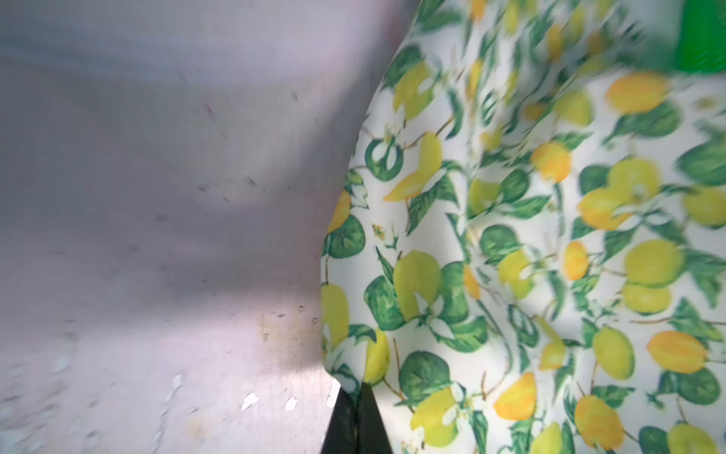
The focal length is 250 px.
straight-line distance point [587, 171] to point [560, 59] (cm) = 7
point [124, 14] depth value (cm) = 10
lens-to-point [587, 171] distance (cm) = 15
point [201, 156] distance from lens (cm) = 12
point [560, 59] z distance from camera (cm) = 15
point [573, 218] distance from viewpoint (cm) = 15
